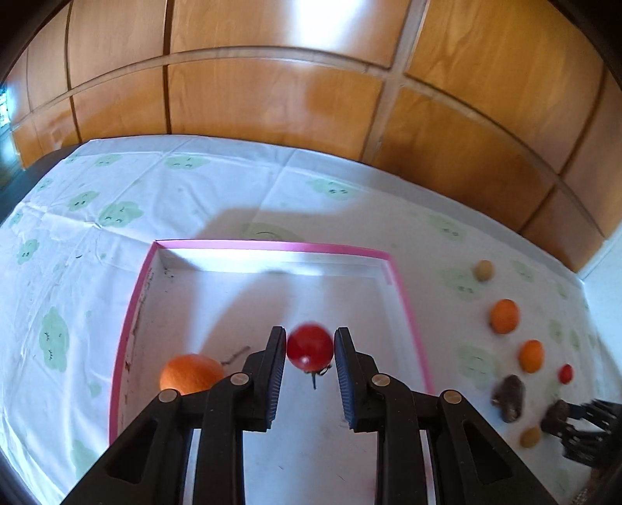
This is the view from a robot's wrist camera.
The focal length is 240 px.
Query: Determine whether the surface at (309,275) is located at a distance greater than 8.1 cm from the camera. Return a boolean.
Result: true
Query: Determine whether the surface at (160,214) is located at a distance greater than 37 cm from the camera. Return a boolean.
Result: false
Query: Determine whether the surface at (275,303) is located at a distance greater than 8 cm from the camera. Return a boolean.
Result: true
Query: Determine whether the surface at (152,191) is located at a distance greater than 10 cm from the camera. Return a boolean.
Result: true
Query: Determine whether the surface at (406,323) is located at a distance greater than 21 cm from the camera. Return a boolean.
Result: false
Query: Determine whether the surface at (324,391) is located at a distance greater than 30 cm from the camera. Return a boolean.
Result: false
